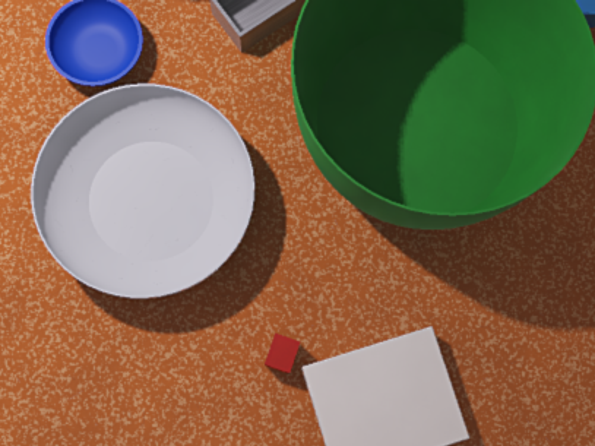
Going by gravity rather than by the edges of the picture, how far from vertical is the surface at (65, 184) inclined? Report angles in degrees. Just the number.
56
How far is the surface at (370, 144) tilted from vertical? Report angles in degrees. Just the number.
90
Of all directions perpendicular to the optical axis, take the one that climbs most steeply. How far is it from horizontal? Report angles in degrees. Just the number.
13
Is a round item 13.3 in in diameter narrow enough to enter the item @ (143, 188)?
No
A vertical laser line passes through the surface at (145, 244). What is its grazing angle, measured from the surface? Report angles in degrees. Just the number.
90
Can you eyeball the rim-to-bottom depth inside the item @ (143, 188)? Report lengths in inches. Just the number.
1.5
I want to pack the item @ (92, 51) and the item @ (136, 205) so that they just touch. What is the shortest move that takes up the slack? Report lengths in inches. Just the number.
0.7
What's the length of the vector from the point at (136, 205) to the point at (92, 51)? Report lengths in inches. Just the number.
5.6
